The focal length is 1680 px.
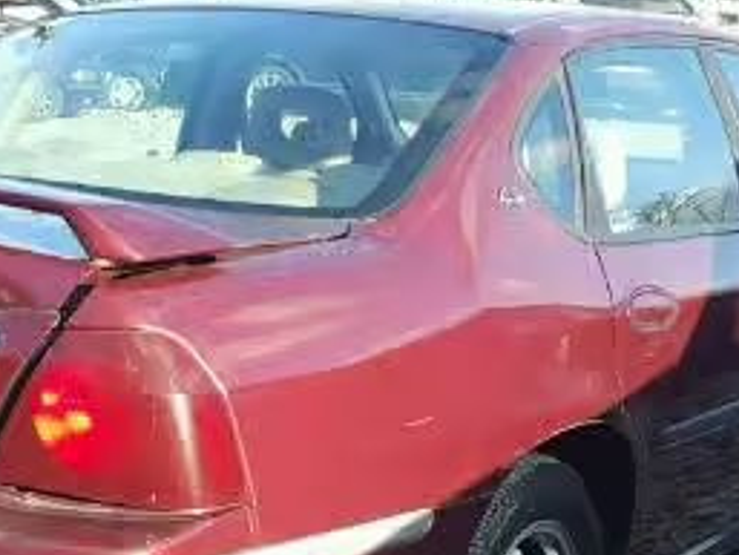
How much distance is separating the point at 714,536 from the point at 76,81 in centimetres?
180

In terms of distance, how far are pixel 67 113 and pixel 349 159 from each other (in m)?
0.71

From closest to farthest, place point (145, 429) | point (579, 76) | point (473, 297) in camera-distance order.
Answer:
point (145, 429) → point (473, 297) → point (579, 76)

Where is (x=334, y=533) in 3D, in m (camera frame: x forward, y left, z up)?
(2.55, 0.05, -0.39)

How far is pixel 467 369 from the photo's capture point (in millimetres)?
2831

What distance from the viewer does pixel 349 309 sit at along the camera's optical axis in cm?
265

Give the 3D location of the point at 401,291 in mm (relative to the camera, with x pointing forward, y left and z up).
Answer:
(2757, -51, -24)

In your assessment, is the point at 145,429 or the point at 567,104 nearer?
the point at 145,429

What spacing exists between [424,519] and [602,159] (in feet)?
3.32

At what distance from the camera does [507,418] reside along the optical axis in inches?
116

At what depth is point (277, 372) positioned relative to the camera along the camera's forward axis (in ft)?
8.11

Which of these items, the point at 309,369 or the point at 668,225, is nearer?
the point at 309,369

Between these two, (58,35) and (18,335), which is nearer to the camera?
(18,335)

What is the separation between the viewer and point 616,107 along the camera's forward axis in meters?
3.59

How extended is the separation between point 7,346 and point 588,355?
4.03 ft

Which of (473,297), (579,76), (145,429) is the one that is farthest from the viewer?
(579,76)

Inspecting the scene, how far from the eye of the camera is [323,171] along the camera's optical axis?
3.07m

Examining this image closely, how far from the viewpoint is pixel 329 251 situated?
2716 mm

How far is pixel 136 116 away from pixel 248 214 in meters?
0.62

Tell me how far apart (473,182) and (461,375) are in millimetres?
392

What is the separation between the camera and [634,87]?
3703 mm

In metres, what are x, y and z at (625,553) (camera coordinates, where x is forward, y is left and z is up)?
(3.49, -0.53, -0.57)

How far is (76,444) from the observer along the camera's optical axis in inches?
92.0
